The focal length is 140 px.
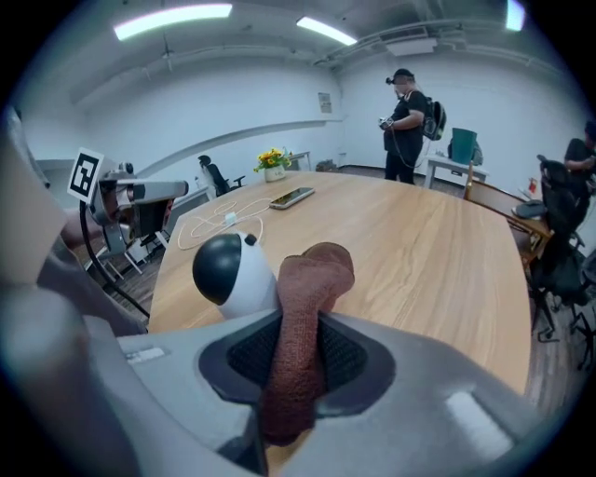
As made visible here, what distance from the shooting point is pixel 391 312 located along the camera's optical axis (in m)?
0.132

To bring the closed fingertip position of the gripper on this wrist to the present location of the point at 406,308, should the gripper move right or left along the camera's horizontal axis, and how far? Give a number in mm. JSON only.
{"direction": "right", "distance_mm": 130}

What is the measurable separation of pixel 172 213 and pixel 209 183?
0.970 m

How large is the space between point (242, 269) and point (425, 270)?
230mm

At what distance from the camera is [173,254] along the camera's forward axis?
0.334 meters

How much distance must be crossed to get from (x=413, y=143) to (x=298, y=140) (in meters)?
2.667

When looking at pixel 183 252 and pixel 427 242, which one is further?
pixel 183 252

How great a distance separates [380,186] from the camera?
424 mm

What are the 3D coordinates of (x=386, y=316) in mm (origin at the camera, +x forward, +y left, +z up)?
(131, -97, -85)

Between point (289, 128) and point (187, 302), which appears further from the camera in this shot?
point (289, 128)

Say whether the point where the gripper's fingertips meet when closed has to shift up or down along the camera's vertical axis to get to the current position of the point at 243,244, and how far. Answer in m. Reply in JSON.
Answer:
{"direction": "up", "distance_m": 0.049}

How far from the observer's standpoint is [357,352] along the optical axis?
0.066m

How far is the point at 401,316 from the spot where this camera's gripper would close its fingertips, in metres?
0.127

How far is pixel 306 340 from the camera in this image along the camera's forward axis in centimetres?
8.1

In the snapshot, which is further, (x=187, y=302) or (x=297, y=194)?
(x=297, y=194)

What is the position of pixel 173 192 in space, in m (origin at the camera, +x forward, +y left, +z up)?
(0.154, 0.177, 0.067)

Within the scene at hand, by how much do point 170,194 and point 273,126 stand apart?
3.331m

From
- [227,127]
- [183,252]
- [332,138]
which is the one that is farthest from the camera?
[332,138]

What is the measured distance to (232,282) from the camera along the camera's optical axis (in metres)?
0.092

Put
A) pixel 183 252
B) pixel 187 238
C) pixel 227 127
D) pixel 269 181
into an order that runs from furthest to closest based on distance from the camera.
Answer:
pixel 227 127 > pixel 269 181 > pixel 187 238 > pixel 183 252

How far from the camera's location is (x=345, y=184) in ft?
1.608

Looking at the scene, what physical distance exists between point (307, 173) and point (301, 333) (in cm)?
80.8

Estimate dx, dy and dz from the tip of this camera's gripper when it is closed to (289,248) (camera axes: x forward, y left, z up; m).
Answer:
(0.153, 0.012, 0.037)

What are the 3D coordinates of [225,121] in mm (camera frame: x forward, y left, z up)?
(1966, 1356, 2180)

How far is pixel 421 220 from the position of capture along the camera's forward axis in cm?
24.6

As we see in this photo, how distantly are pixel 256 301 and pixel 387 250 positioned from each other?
206 millimetres

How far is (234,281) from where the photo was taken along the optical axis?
9.2cm
